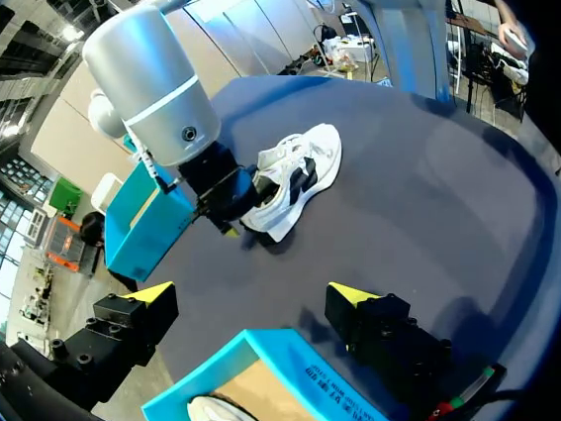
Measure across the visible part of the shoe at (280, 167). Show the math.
Physical size ≈ 13.2 cm
Edges: (262, 151), (312, 196)
Size in the image = √((312 - 262)² + (196 - 151)²) = 67 px
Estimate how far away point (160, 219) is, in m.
0.530
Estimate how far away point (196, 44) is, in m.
1.642
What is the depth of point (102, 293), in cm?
234.0
